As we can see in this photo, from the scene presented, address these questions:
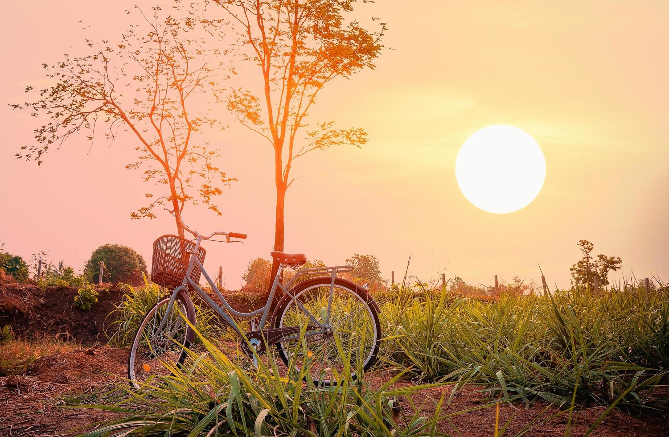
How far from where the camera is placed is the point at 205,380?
3.00 m

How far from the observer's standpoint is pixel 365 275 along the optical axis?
2262cm

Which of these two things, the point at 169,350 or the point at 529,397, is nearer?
the point at 529,397

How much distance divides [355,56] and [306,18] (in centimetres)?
224

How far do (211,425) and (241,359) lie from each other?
1921mm

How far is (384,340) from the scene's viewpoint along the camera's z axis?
4.71 m

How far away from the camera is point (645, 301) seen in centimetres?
492

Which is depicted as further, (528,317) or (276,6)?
(276,6)

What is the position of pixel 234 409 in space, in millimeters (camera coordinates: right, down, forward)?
(-438, 835, 2219)

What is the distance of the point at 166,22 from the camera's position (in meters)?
20.2

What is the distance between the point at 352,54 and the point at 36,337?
14075 millimetres

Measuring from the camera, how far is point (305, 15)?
18.6 metres

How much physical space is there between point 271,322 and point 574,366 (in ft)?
7.64

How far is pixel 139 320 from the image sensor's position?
7.72 metres

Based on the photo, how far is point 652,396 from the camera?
10.8 feet

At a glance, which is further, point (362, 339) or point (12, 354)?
point (12, 354)

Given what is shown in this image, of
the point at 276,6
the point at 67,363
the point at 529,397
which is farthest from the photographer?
the point at 276,6

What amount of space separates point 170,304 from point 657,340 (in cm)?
385

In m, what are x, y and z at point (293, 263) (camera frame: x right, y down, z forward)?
(-0.35, 0.38, 4.29)

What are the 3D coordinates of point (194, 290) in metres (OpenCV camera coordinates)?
(-1.28, 0.65, 4.62)

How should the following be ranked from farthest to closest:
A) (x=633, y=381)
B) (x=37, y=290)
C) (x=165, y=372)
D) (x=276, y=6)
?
(x=276, y=6)
(x=37, y=290)
(x=165, y=372)
(x=633, y=381)

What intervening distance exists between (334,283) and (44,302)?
867cm

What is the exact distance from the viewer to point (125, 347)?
7.53 meters
